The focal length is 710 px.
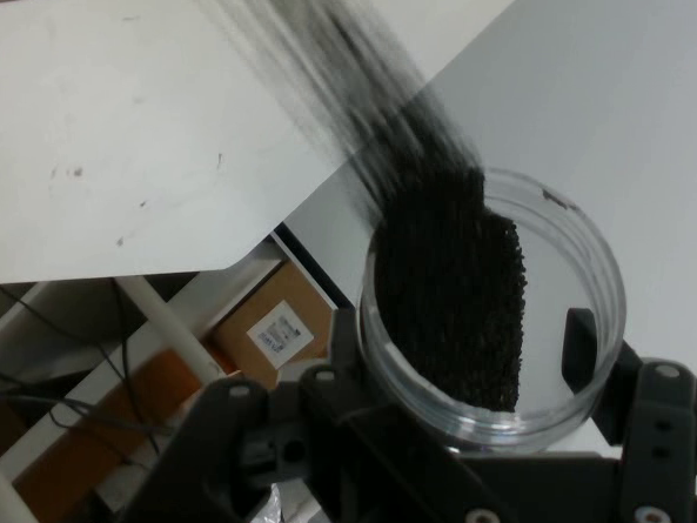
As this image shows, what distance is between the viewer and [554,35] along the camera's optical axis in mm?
991

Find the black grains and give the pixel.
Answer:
(450, 293)

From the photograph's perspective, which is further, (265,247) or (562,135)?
(265,247)

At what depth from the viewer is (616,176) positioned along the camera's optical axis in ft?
3.32

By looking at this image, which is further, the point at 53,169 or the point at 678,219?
the point at 678,219

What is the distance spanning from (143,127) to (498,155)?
2.294 feet

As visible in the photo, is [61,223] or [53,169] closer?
[53,169]

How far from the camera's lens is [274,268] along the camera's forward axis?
1.39m

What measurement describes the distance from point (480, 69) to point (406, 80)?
0.36 metres

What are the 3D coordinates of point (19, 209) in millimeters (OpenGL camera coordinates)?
(-194, 31, -423)

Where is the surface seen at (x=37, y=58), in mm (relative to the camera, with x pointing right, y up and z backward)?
(-143, 94, -331)

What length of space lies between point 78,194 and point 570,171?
2.513 feet

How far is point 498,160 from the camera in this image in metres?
1.04

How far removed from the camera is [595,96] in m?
1.00

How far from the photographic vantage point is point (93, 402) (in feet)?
4.27

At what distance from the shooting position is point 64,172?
1.389 feet

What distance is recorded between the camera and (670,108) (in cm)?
96.6

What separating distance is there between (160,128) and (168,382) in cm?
89.6
